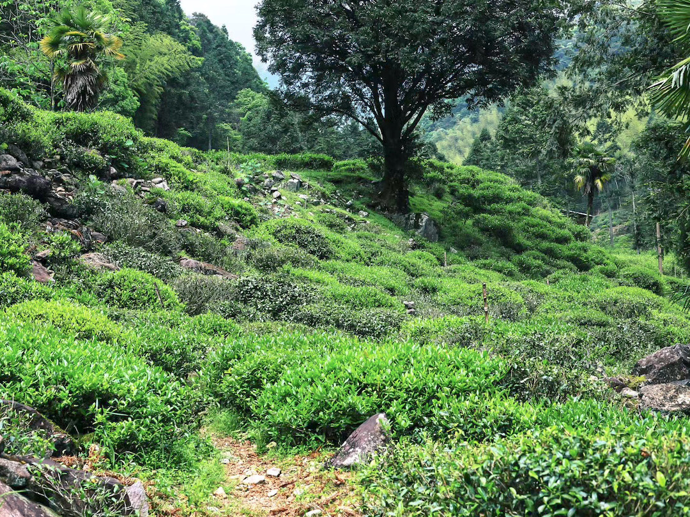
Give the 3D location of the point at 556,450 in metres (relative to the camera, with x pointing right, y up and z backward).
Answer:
(1.24, -1.13, -2.81)

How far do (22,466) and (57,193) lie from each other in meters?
10.6

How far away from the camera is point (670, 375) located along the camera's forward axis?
7316mm

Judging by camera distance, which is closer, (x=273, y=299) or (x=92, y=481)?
(x=92, y=481)

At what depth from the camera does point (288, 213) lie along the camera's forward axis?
64.7 feet

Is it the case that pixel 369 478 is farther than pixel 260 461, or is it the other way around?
pixel 260 461

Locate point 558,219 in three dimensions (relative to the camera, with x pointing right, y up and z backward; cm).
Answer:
(1256, 227, -2823)

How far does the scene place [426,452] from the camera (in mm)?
3570

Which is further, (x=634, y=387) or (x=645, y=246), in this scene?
(x=645, y=246)

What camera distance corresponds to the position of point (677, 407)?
18.5ft

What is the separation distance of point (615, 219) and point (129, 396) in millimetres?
88119

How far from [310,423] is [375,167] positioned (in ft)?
76.3

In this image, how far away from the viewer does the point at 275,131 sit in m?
51.7

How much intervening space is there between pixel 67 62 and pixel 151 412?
16744 millimetres

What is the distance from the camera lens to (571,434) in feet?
9.82

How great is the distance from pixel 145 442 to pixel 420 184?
27.2 m

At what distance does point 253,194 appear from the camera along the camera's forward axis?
2019 centimetres

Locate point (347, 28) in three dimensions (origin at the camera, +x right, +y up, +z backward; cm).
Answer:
(10, 1019, -2125)

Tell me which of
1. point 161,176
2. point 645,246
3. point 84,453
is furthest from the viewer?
point 645,246

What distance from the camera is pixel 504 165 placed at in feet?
184

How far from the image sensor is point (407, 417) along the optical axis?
4551 mm

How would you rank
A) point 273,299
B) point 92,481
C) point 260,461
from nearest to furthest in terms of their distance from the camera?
point 92,481 < point 260,461 < point 273,299

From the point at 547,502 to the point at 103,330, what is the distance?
580 centimetres
